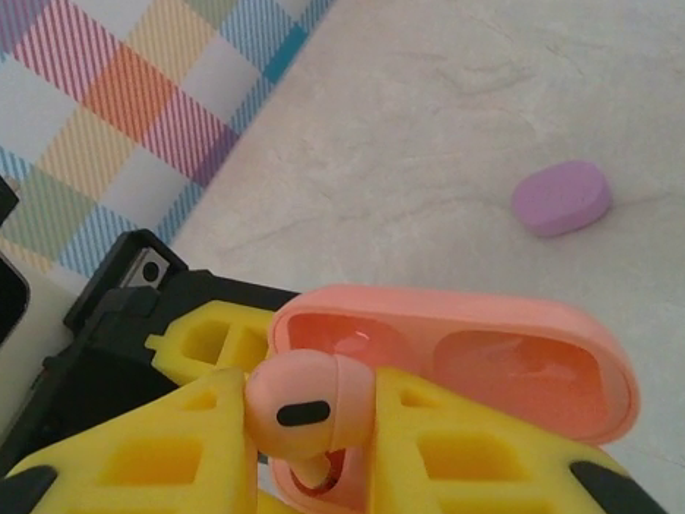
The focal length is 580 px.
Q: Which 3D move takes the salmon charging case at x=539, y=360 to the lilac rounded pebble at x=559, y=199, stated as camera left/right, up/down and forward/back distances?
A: Right 0.129 m; up 0.018 m; forward 0.277 m
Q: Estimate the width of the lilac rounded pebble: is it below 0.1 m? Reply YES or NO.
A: YES
